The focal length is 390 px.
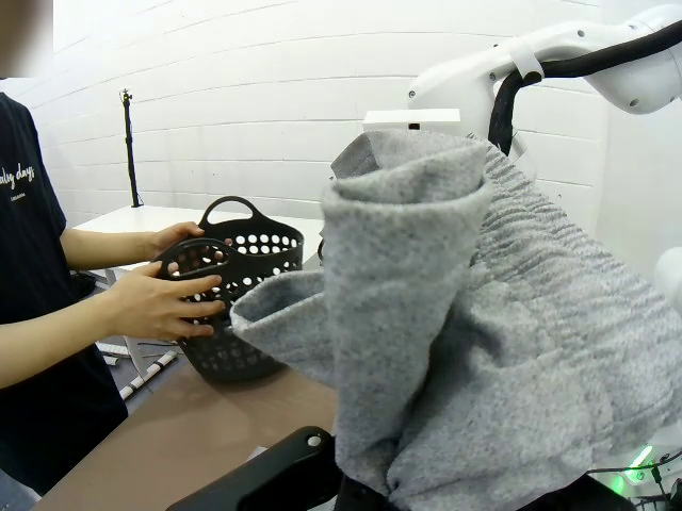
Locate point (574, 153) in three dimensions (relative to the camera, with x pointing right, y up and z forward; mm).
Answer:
(974, 442, 1342)

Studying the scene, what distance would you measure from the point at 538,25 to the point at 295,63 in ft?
3.54

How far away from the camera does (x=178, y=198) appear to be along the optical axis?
2.07 meters

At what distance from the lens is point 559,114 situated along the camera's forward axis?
4.294 ft

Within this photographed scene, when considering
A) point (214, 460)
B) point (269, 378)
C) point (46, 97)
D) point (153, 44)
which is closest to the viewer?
point (214, 460)

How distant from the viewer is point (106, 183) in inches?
89.42

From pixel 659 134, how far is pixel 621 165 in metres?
0.24

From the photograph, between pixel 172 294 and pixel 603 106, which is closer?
pixel 172 294

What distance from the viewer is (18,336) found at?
0.34m

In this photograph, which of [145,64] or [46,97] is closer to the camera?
[145,64]

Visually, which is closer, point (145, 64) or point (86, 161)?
point (145, 64)

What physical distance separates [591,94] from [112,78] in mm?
2603

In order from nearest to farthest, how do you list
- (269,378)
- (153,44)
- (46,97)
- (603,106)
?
1. (269,378)
2. (603,106)
3. (153,44)
4. (46,97)

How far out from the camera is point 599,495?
0.06m

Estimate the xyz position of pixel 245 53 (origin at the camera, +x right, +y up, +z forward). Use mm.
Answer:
(-451, 998, 1636)

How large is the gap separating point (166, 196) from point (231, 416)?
1.89 meters

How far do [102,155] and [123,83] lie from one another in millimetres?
538

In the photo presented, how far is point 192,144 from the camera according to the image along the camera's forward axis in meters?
1.91

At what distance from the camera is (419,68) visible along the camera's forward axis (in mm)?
1435

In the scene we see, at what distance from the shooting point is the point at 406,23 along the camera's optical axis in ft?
4.53

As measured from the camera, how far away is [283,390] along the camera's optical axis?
0.58 metres

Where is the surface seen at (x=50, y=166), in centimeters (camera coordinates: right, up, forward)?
(-237.4, 77.4, 246.7)

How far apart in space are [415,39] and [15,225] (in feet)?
5.02
